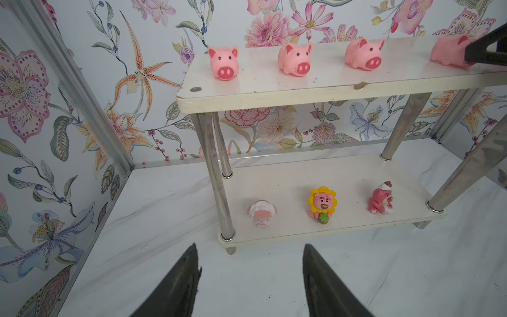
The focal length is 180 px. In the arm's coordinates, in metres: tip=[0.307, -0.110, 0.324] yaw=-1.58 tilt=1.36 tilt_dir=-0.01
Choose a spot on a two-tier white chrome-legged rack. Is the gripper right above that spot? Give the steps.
Two-tier white chrome-legged rack: at (282, 183)
Going straight down, the gripper lands: below the picture
Error right in the picture: about 0.078 m
Error up in the picture: about 0.271 m
Picture right, in the arm's axes = (cos(yaw), sin(yaw)) = (cos(-1.58), sin(-1.58)) = (-0.009, -1.000)
Picture up, in the arm's axes = (-sin(yaw), cos(yaw)) = (1.000, -0.009)
Move = error right * picture right + error up * picture up = 0.078 * (-0.009, -1.000) + 0.271 * (1.000, -0.009) = (0.270, -0.080) m
Goal = tip + move = (0.307, -0.110) + (0.270, -0.080) = (0.577, -0.190) m
Length of the move = sqrt(0.270^2 + (-0.080)^2) = 0.282 m
Lined up (within 0.02 m)? 0.282 >= 0.02, so no
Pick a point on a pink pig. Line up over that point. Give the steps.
Pink pig: at (222, 55)
Going straight down, the gripper lands: below the picture
Error right in the picture: about -0.029 m
Error up in the picture: about 0.167 m
Picture right, in the arm's axes = (cos(yaw), sin(yaw)) = (cos(-1.58), sin(-1.58)) = (-0.009, -1.000)
Picture up, in the arm's axes = (-sin(yaw), cos(yaw)) = (1.000, -0.009)
Move = error right * picture right + error up * picture up = -0.029 * (-0.009, -1.000) + 0.167 * (1.000, -0.009) = (0.167, 0.027) m
Goal = tip + move = (0.307, -0.110) + (0.167, 0.027) = (0.474, -0.083) m
Length of the move = sqrt(0.167^2 + 0.027^2) = 0.169 m
Lined up before moving (within 0.02 m)? 0.169 >= 0.02, so no
